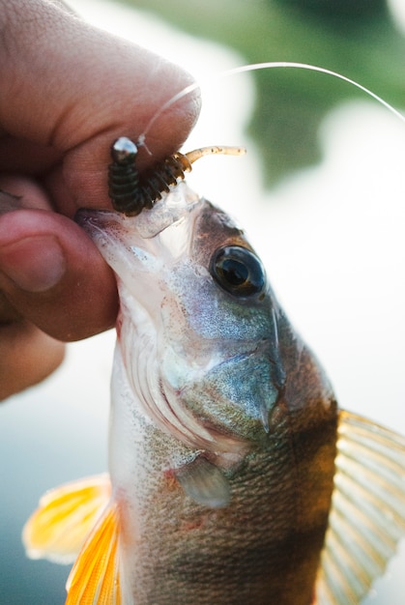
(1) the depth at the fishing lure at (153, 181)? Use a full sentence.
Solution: In camera coordinates, the fishing lure at (153, 181) has a depth of 0.174 m.
